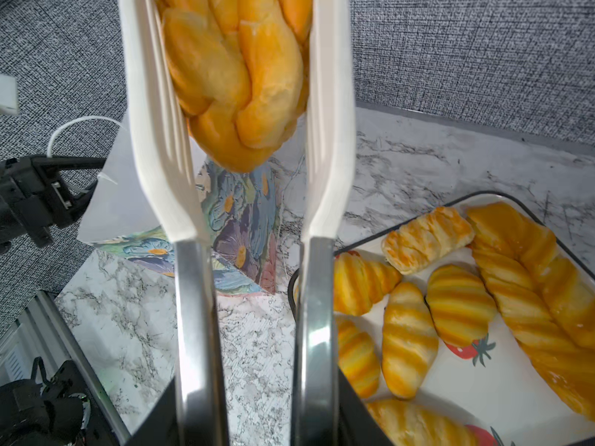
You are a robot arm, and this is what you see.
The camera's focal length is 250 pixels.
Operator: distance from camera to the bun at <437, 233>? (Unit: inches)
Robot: Around 13.5 in.
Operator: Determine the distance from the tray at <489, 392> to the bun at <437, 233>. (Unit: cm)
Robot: Looks like 18.1 cm.
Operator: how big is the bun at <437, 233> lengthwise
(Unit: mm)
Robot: around 114 mm
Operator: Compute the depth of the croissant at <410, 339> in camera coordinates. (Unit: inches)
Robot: Looks like 12.1 in.
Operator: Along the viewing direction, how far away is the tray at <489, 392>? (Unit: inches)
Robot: The camera is 11.5 in from the tray at <489, 392>.
